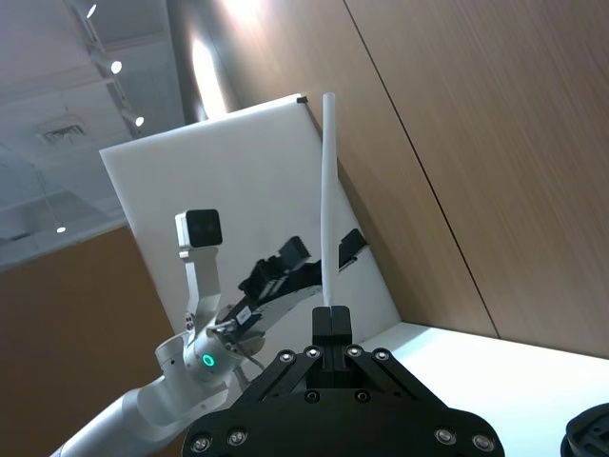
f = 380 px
measured depth of point [251, 74] = 134 centimetres
larger camera distance point [249, 71] or point [96, 31] = point [96, 31]
distance from camera to point [567, 303] = 51 centimetres
straight-line distance point [312, 13] to point [96, 31] = 242 centimetres
